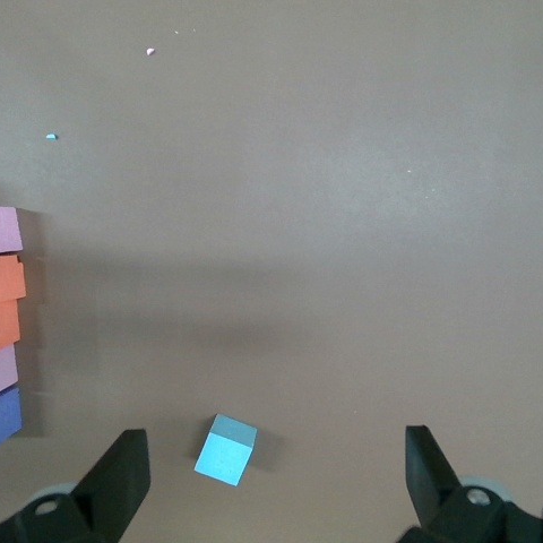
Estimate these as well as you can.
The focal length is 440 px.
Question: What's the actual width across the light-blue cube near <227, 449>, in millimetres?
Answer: Best guess: 59 mm.

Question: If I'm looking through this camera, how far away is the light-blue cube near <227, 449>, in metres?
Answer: 0.573 m, roughly.

